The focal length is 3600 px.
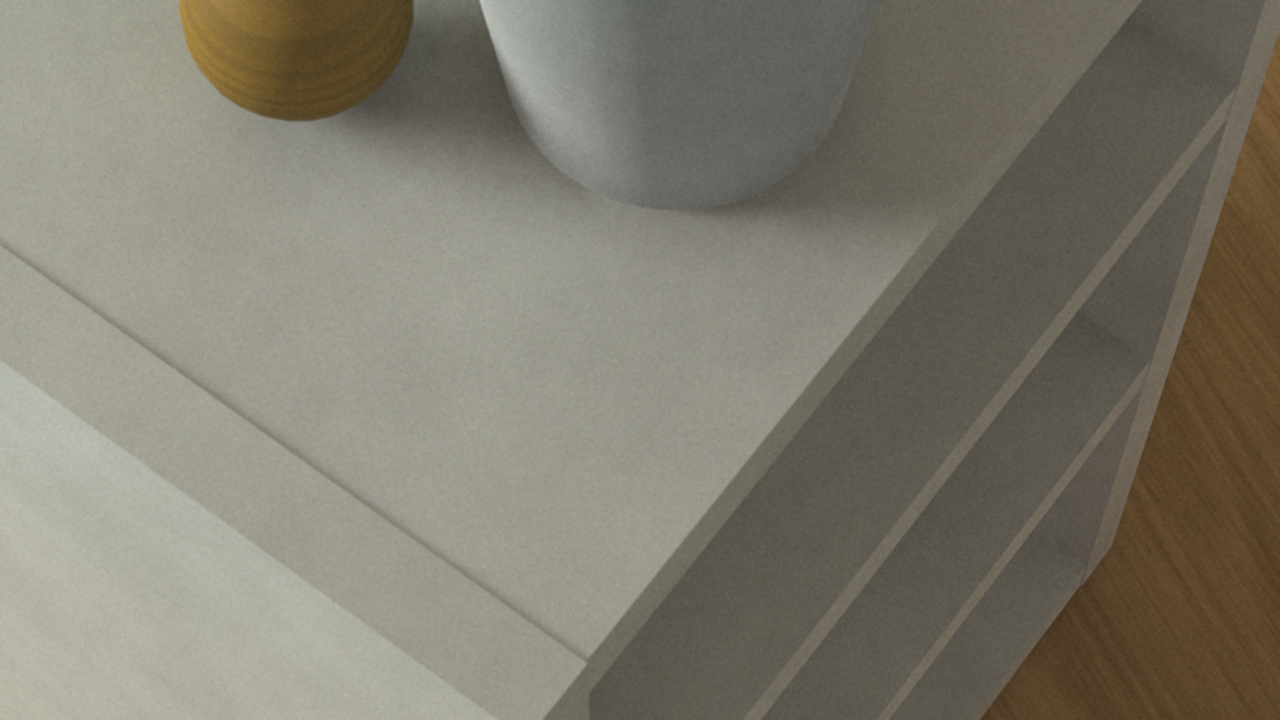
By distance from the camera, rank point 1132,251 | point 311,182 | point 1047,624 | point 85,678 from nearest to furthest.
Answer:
point 311,182 < point 85,678 < point 1132,251 < point 1047,624

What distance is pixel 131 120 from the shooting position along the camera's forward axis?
2.058ft

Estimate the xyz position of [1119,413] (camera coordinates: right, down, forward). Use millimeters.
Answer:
(125, 14, 938)

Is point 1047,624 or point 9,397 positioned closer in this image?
point 9,397

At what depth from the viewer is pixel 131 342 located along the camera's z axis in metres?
0.609

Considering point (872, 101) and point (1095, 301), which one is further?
point (1095, 301)

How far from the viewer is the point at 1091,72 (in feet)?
2.619

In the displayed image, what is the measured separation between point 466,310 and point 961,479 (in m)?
0.325

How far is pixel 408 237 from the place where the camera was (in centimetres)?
61.8

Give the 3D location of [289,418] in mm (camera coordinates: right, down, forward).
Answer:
(-59, 10, 604)

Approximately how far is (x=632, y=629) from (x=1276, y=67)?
60.5cm

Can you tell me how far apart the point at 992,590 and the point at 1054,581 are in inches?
0.73

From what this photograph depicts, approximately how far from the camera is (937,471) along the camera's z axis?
0.759 meters

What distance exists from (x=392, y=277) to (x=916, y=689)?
1.513ft

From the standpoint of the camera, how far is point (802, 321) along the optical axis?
0.611 meters

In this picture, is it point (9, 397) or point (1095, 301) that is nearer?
point (9, 397)

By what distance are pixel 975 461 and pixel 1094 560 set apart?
0.528 ft

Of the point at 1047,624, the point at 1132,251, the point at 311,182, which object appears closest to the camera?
the point at 311,182

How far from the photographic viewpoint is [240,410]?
1.983 feet

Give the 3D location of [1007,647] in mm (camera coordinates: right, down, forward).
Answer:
(107, 84, 1051)

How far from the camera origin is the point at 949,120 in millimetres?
628

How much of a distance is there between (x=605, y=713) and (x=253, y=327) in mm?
158

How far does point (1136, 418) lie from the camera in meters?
0.967
